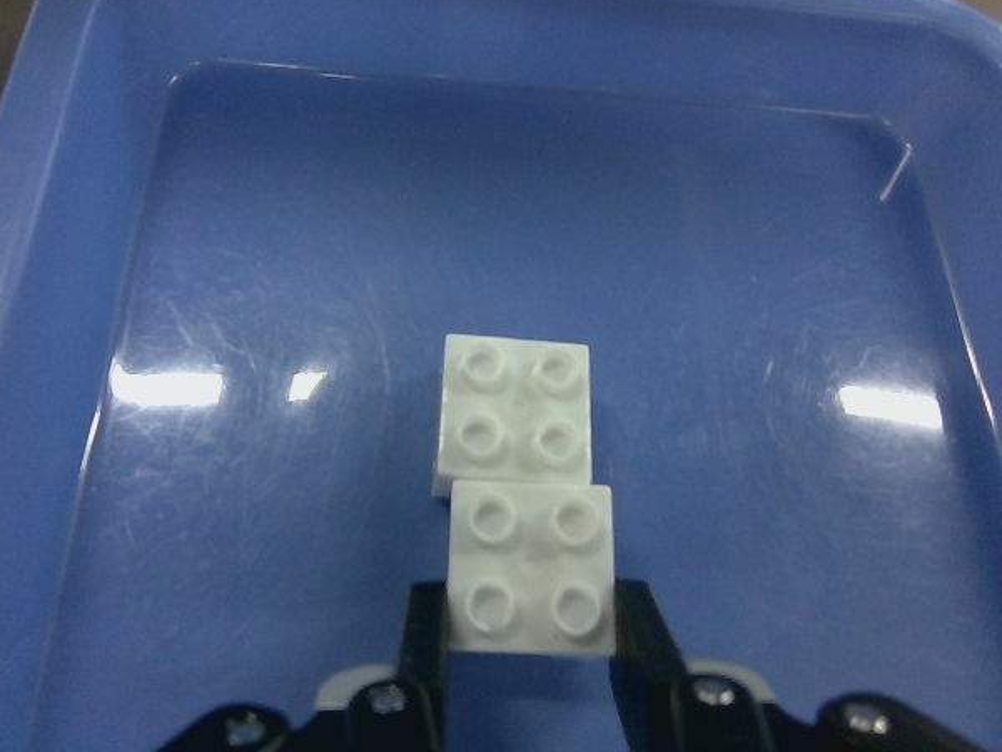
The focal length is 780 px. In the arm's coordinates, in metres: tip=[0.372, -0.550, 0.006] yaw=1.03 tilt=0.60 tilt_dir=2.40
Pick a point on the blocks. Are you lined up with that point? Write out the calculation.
Blocks: at (521, 493)
Spot straight below the gripper: (528, 630)
Offset right in the picture ≈ -0.003 m
Offset up in the picture ≈ 0.024 m
Picture right, in the arm's axes = (cos(yaw), sin(yaw)) = (cos(1.03), sin(1.03)) = (0.515, 0.857)
Picture up, in the arm's axes = (-sin(yaw), cos(yaw)) = (-0.857, 0.515)
Move = offset right × picture right + offset up × picture up = -0.003 × (0.515, 0.857) + 0.024 × (-0.857, 0.515) = (-0.022, 0.010) m
New position = tip + move = (0.372, -0.550) + (-0.022, 0.010) = (0.350, -0.540) m
Length of the move = √((-0.022)² + 0.010²) = 0.024 m
Lined up (within 0.02 m)? 0.024 ≥ 0.02, so no
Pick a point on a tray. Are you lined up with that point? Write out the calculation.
Tray: at (50, 450)
Spot straight below the gripper: (528, 630)
Offset right in the picture ≈ -0.100 m
Offset up in the picture ≈ 0.037 m
Picture right, in the arm's axes = (cos(yaw), sin(yaw)) = (cos(1.03), sin(1.03)) = (0.515, 0.857)
Picture up, in the arm's axes = (-sin(yaw), cos(yaw)) = (-0.857, 0.515)
Move = offset right × picture right + offset up × picture up = -0.100 × (0.515, 0.857) + 0.037 × (-0.857, 0.515) = (-0.083, -0.067) m
New position = tip + move = (0.372, -0.550) + (-0.083, -0.067) = (0.289, -0.617) m
Length of the move = √((-0.083)² + (-0.067)²) = 0.107 m
Lined up (within 0.02 m)? 0.107 ≥ 0.02, so no
